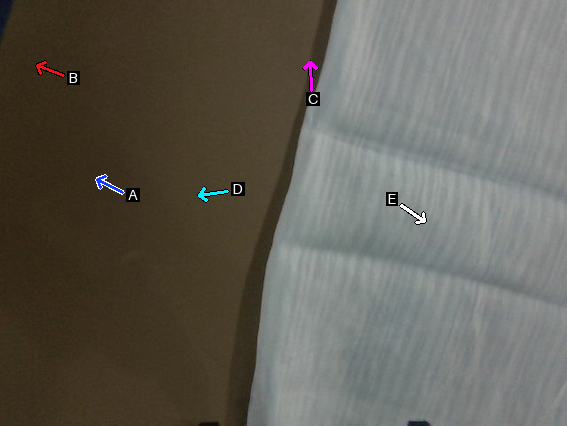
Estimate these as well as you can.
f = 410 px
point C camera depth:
0.170 m
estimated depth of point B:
0.157 m
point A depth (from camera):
0.162 m
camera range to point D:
0.167 m
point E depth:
0.177 m
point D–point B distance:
0.078 m
